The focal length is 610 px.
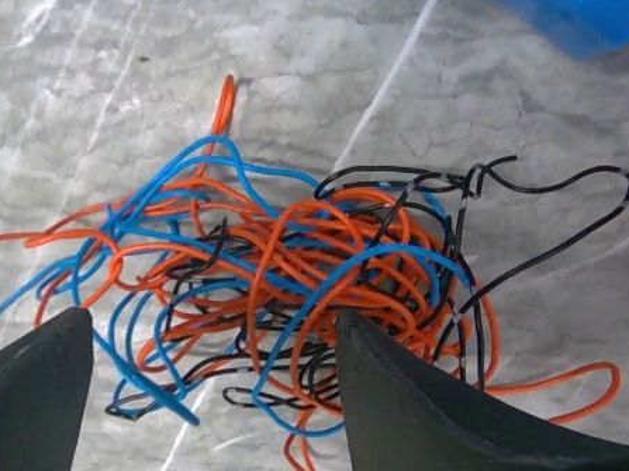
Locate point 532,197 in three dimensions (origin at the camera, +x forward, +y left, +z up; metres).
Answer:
(0.185, -0.062, 0.011)

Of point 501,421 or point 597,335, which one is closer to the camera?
point 501,421

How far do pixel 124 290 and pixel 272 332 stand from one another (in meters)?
0.053

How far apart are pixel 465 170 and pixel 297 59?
59mm

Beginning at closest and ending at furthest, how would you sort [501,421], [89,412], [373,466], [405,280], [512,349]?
[501,421] → [373,466] → [405,280] → [512,349] → [89,412]

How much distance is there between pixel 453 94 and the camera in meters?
0.183

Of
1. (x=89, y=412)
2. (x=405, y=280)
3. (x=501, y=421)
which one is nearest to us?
(x=501, y=421)

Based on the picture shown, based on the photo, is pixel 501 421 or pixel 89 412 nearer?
pixel 501 421

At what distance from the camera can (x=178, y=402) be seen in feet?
0.660

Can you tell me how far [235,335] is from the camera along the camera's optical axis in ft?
0.660

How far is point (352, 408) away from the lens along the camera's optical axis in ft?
0.409

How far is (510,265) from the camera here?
0.190 metres

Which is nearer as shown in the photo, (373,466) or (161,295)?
(373,466)

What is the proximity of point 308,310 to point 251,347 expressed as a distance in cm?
2.6

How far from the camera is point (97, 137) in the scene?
19.6cm

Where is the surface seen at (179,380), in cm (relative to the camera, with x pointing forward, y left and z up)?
(20.2, 4.6, -4.9)

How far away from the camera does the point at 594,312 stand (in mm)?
189

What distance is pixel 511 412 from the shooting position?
88 millimetres

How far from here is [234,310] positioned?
7.57 inches

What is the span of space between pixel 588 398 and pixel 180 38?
16.6 cm

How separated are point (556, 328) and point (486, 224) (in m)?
0.038

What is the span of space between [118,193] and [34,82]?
47 millimetres

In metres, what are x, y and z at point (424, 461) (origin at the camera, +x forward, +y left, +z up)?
(0.080, -0.014, -0.029)
